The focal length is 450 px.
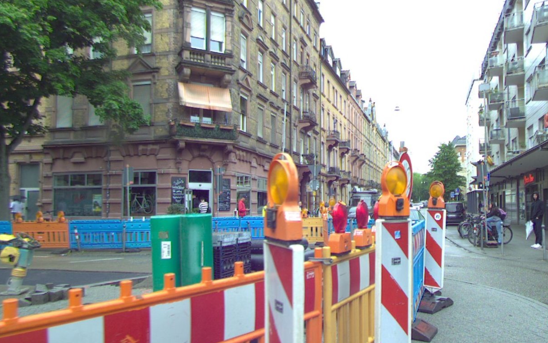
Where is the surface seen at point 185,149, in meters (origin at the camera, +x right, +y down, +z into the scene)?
(-4.33, -1.05, 22.81)

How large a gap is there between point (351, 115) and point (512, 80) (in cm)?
3329

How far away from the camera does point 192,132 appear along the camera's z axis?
22198 millimetres

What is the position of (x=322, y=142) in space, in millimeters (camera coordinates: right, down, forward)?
(4970, -2771, 44693)

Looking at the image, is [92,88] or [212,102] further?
[212,102]

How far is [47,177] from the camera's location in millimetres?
25156

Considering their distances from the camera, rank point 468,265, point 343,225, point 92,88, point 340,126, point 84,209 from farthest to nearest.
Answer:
point 340,126, point 84,209, point 92,88, point 468,265, point 343,225

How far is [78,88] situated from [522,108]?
25.6m

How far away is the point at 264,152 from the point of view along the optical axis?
2859 cm

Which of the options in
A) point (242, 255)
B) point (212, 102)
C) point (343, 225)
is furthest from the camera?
point (212, 102)

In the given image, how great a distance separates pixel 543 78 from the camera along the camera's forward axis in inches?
891

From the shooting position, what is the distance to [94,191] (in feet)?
79.0

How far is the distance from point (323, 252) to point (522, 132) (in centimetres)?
2091

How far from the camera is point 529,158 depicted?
68.6 feet

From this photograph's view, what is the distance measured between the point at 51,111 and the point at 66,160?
2.75 m

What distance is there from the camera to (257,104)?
2788cm

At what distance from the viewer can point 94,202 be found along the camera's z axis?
24041mm

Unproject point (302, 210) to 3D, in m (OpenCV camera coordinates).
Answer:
(2.38, 3.11, 36.89)

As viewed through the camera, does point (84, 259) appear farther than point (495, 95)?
No

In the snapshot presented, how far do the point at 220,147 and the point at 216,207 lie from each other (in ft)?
9.81

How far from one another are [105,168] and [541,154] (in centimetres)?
2116

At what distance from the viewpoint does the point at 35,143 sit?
25.5m

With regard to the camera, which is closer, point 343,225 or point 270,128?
point 343,225
